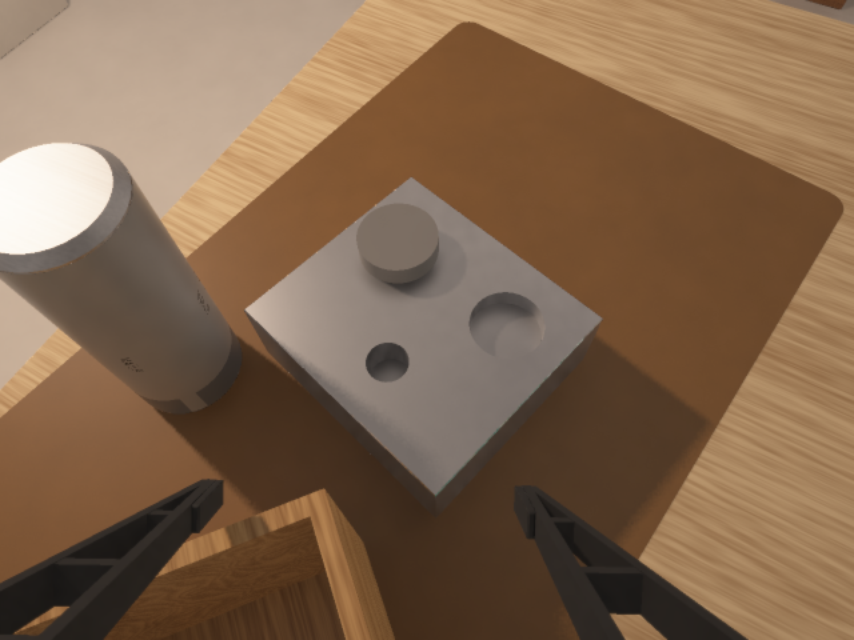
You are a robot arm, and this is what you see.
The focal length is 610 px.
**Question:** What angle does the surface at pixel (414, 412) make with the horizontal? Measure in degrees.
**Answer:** 0

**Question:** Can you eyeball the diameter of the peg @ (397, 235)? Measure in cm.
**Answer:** 3.8

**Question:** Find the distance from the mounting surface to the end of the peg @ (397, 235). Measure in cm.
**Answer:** 1.1

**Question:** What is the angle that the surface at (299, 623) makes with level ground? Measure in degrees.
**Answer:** 0

